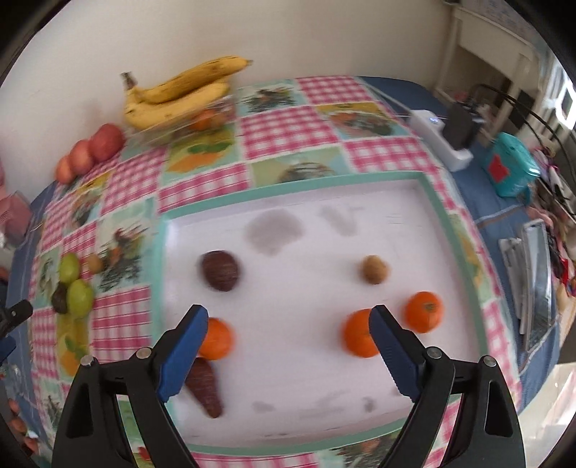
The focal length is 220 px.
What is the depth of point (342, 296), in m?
0.19
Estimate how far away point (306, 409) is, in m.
0.15
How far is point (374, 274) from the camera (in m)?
0.17
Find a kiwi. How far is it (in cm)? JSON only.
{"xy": [374, 269], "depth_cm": 17.3}
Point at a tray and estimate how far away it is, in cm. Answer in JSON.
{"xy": [437, 202], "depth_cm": 19.2}
